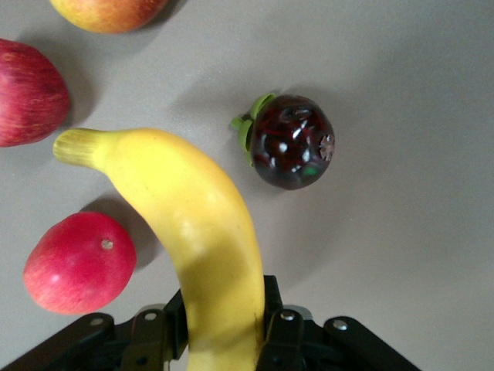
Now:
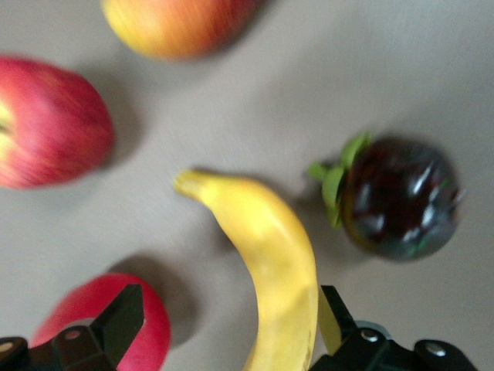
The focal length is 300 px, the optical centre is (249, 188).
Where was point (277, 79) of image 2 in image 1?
[203, 47]
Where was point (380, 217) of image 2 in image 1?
[273, 157]
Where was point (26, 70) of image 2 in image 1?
out of view
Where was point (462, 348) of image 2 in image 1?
[352, 250]
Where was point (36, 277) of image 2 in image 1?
[19, 220]
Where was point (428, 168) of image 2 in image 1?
[305, 119]
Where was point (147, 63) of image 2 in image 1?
[91, 33]
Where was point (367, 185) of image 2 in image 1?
[264, 134]
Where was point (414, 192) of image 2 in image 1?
[295, 137]
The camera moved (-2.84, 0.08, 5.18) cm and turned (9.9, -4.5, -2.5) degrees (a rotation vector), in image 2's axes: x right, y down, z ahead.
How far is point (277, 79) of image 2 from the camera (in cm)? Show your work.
Match in image 1: (203, 47)
Lens distortion: small
With the camera's turn undone = (203, 47) rotated by (-9.9, 4.5, 2.5) degrees = (234, 106)
Shift in x = 234 - 277 = -43 px
Pixels from centre = 234 - 249 = -15 px
Depth = (focal length * move right - pixels from centre * move ahead) / shift = (300 * (-2.84) - (-15) * 5.18) / (-43) = (-852 - (-77.7)) / (-43) = -774.3 / (-43) = 18.0 cm
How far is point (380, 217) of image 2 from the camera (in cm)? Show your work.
Match in image 1: (273, 157)
Lens distortion: small
With the camera's turn undone = (273, 157) rotated by (-9.9, 4.5, 2.5) degrees = (297, 211)
Shift in x = 297 - 380 = -83 px
Pixels from centre = 297 - 249 = 48 px
Depth = (focal length * move right - pixels from centre * move ahead) / shift = (300 * (-2.84) - 48 * 5.18) / (-83) = (-852 - 248.64) / (-83) = -1100.64 / (-83) = 13.3 cm
